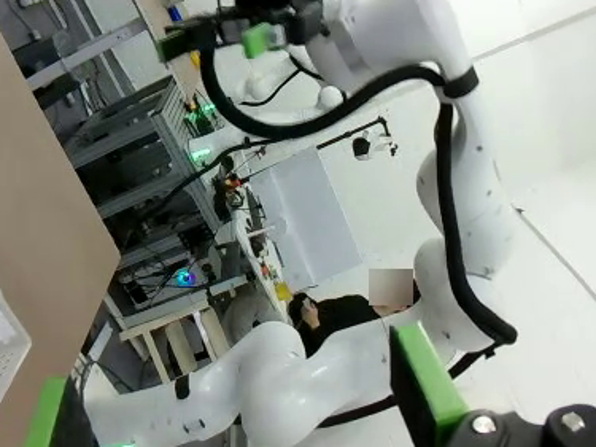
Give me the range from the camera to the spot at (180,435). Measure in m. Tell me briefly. Relative to the camera, the spot at (180,435) sits at a depth of 0.895 metres.
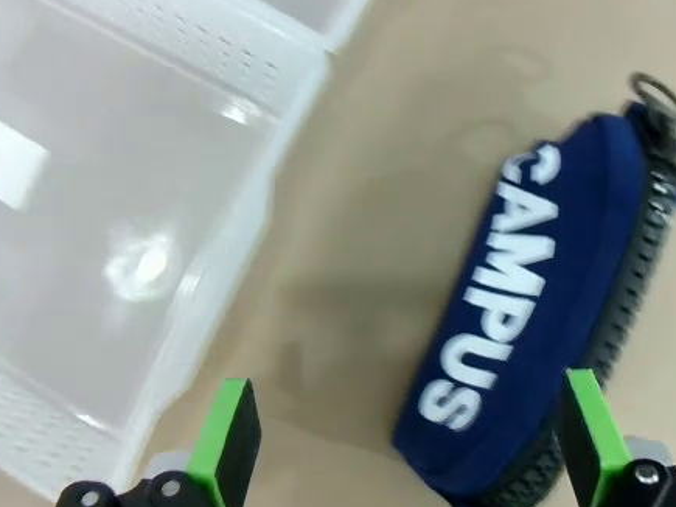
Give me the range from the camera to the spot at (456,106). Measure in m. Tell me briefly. Relative to the camera, the spot at (456,106) sits at a depth of 0.304 metres.
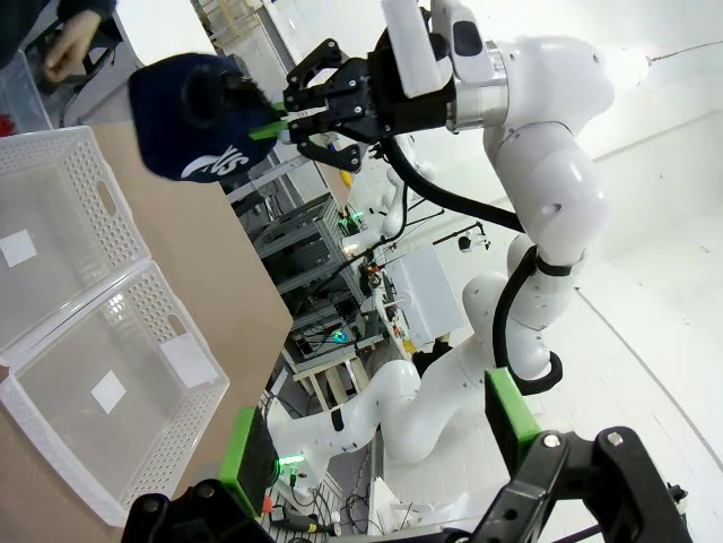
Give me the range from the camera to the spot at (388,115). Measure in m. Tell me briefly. Relative to the camera, the spot at (388,115) sits at a depth of 0.330 metres.
